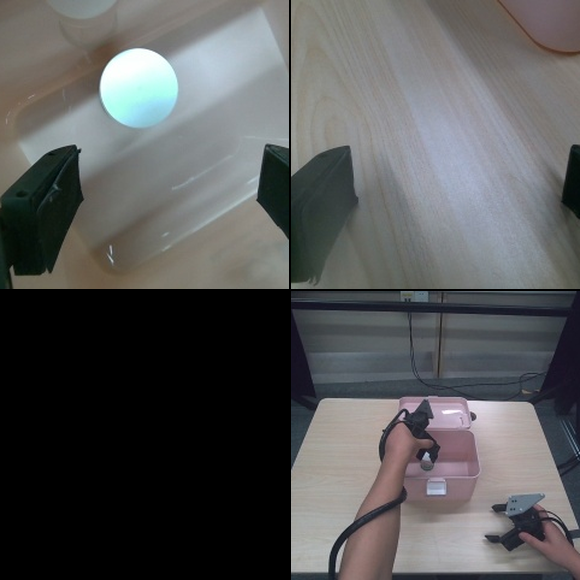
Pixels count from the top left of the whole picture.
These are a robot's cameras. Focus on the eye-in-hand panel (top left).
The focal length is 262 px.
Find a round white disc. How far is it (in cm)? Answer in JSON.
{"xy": [139, 88], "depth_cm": 13.3}
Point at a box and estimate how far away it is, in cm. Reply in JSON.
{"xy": [226, 149], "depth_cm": 20.5}
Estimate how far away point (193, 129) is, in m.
0.198
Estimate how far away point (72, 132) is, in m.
0.182
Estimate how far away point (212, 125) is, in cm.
20.1
